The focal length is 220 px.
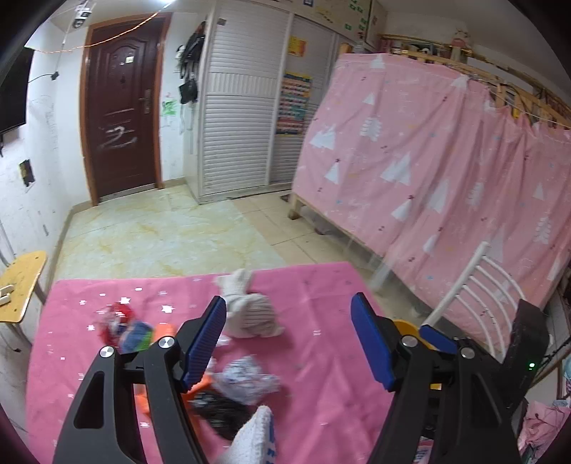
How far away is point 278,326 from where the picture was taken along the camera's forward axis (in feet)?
0.827

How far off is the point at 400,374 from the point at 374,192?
4.523 ft

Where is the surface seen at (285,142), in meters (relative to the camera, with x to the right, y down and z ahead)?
(-0.014, -1.068, 2.153)

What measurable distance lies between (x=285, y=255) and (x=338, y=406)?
1.388 metres

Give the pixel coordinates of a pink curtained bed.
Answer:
[446,171]

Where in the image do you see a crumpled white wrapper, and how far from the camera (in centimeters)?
(246,378), 17.5 centimeters

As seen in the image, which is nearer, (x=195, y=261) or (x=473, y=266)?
(x=473, y=266)

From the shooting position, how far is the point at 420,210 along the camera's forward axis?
107.2 cm

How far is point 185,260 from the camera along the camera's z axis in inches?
53.80

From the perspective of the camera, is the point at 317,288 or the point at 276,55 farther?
the point at 276,55

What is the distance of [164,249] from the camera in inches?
55.37

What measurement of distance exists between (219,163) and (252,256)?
0.956 meters

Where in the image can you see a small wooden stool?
[21,286]

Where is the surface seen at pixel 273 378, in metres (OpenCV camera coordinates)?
(-0.014, 0.141, 0.198)

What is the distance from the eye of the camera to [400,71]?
0.940 metres

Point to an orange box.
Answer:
[162,330]

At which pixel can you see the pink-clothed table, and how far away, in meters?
(321,300), 0.328 meters

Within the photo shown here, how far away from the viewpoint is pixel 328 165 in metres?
1.487

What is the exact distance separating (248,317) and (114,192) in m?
2.543

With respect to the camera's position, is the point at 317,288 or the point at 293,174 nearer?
the point at 317,288

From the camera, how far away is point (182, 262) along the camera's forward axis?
1.343 metres

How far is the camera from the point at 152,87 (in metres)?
1.469

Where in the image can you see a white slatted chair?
(475, 289)
